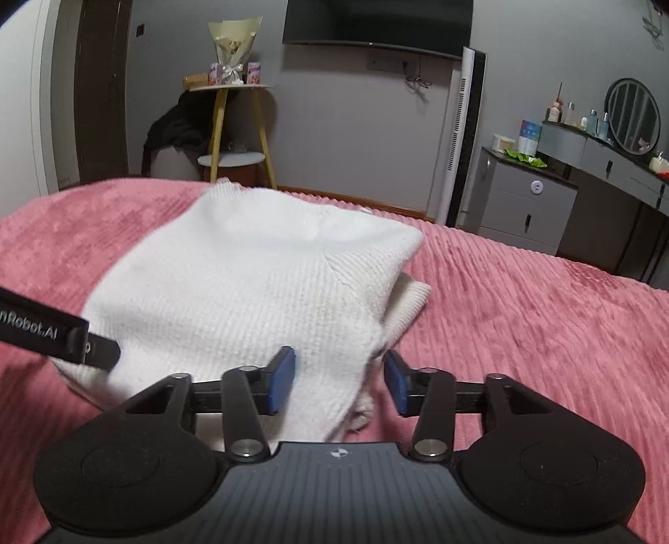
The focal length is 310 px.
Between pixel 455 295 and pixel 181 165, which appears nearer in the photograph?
pixel 455 295

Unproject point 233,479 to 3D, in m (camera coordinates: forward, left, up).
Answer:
(0.046, 0.019, -0.035)

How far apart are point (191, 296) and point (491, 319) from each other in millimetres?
236

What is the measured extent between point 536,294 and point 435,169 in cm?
146.2

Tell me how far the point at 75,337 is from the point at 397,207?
5.787 ft

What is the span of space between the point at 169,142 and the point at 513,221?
5.928 feet

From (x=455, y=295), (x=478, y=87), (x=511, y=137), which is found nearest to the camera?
(x=455, y=295)

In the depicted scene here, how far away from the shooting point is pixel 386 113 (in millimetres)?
1489

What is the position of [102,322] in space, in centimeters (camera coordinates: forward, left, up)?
(15.1, 14.6, -2.5)

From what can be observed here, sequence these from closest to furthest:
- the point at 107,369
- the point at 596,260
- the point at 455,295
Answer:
the point at 107,369 → the point at 455,295 → the point at 596,260

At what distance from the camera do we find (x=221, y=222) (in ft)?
0.887

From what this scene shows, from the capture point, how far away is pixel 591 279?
323 mm

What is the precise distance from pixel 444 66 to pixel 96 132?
2865 millimetres

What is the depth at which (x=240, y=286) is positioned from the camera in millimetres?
183

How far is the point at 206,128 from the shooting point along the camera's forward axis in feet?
5.050

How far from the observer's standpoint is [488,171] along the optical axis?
114.5 centimetres

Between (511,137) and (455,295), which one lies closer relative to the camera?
(455,295)

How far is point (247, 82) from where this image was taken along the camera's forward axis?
1.273 m

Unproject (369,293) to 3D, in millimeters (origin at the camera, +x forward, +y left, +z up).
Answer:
(172, -17, -7)

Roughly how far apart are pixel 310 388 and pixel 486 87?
1611 millimetres

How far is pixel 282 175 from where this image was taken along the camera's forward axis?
1.823 m

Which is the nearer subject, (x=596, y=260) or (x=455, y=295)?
(x=455, y=295)

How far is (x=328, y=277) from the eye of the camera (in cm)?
18.0
